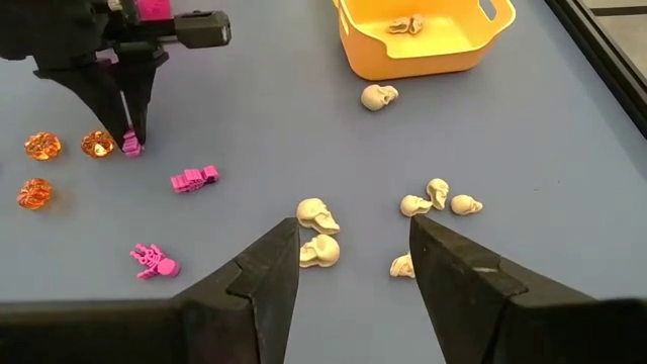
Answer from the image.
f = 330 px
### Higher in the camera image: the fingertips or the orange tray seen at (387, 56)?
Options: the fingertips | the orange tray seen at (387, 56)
the orange tray seen at (387, 56)

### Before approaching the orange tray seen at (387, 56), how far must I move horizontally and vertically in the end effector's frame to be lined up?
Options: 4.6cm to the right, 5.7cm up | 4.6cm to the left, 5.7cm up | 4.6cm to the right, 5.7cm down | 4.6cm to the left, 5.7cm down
4.6cm to the right, 5.7cm up

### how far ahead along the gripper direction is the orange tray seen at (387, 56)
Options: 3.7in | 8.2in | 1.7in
8.2in

